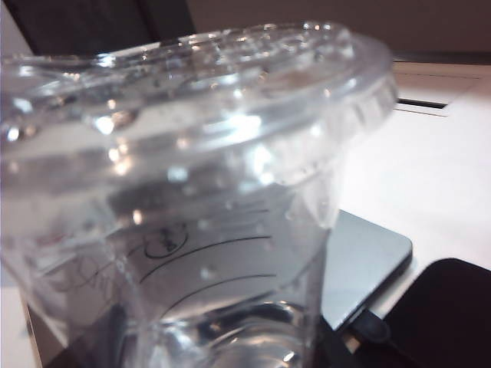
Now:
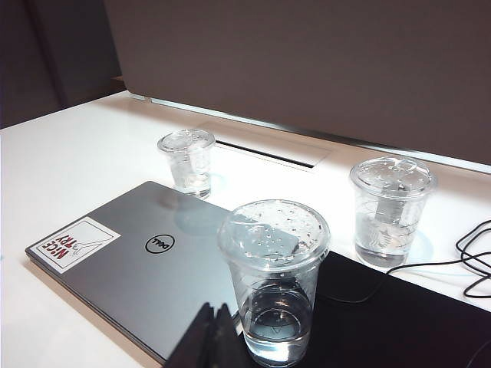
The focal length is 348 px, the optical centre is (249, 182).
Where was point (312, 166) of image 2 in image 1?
[444, 106]
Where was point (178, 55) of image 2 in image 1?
out of view
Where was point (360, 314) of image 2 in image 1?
out of view
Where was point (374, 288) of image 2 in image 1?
out of view
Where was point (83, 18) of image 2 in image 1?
out of view
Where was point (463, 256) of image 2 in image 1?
out of view
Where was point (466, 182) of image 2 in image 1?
out of view
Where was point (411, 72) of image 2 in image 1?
out of view
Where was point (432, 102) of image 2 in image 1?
out of view
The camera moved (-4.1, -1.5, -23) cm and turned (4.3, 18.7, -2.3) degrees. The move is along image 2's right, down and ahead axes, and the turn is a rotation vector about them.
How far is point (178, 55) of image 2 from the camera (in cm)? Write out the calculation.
Same point in image 1: out of view, so can't triangulate
Depth ≈ 98.0 cm
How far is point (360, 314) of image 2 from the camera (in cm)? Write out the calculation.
Same point in image 1: out of view, so can't triangulate
Depth ≈ 38.6 cm
